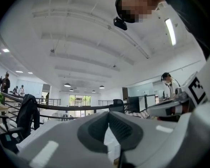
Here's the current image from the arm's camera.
Input: So which is further, the spot at (99, 80) or the railing seen at (78, 108)?
Output: the spot at (99, 80)
Input: How far apart are the spot at (99, 80) and the railing seen at (78, 108) in real space, point to point?
Output: 4.50m
Input: What's the depth to the spot at (71, 80)?
Output: 4.78m
